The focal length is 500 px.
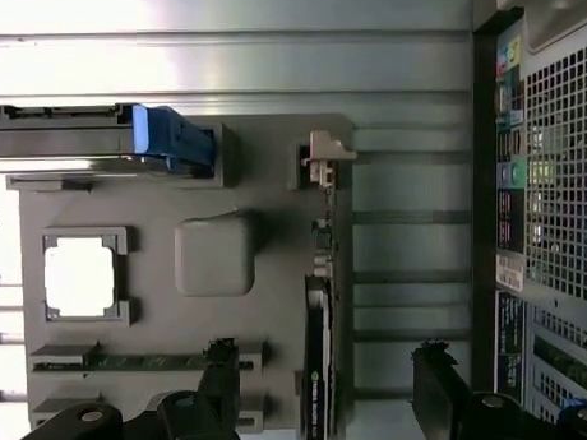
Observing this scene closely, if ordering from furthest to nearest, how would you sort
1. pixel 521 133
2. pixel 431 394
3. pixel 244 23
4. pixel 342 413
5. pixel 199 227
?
pixel 244 23 > pixel 342 413 > pixel 521 133 > pixel 199 227 > pixel 431 394

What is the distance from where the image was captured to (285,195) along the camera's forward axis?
328 millimetres

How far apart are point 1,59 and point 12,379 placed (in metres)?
0.217

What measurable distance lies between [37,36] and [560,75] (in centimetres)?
32.0

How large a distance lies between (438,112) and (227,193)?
14.7cm

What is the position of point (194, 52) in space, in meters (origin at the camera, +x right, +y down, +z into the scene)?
(-0.065, -0.110, 0.329)

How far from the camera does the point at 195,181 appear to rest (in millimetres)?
290

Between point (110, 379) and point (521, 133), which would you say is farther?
point (110, 379)

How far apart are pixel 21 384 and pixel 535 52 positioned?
383 mm

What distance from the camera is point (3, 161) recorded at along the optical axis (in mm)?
181

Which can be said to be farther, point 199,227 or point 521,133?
point 521,133

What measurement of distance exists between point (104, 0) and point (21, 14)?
0.057 metres

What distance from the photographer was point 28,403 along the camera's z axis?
0.338 m

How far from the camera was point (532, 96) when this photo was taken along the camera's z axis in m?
0.264

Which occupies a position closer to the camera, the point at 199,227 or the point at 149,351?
the point at 199,227

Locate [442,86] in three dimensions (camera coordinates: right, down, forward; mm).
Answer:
(97, -88, 325)

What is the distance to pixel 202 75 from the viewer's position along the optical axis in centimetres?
32.9

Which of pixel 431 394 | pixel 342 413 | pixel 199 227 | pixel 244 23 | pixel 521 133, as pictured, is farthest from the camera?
pixel 244 23

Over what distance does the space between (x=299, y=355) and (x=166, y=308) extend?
0.093 metres

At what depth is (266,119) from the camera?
32.4 cm

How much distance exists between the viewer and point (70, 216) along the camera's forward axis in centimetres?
32.9

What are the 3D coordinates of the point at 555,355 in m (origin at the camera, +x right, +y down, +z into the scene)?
(0.146, 0.075, 0.277)

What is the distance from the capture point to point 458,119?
32.6cm
